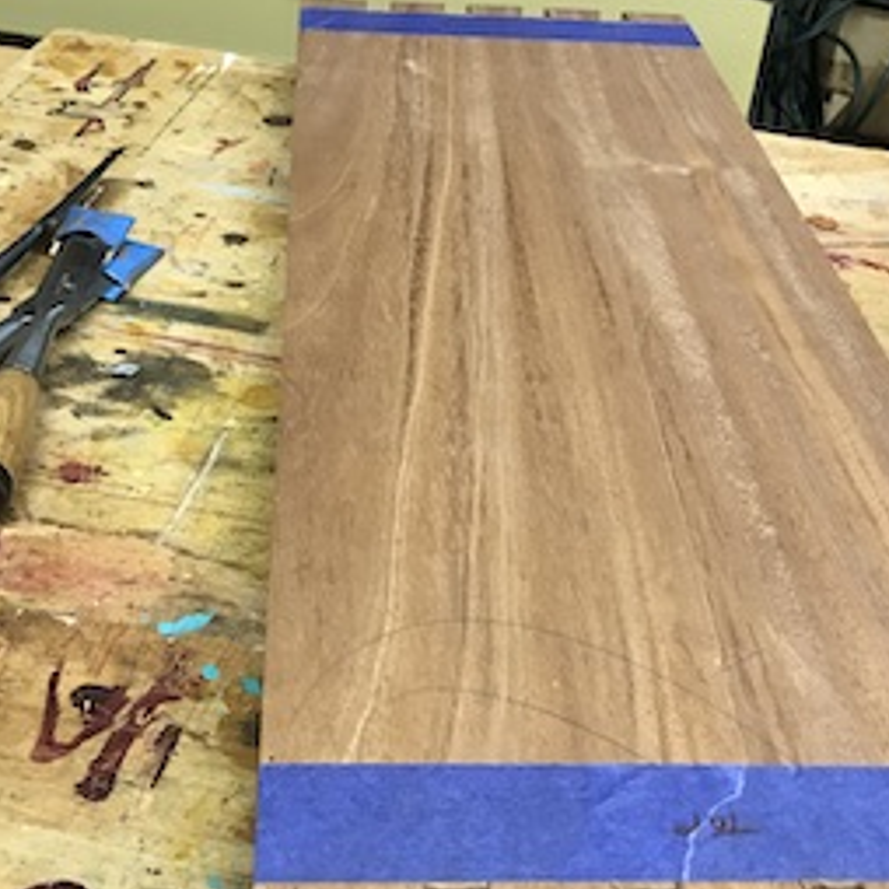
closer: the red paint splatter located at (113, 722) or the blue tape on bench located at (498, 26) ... the red paint splatter
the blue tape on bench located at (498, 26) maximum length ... 0.248 m
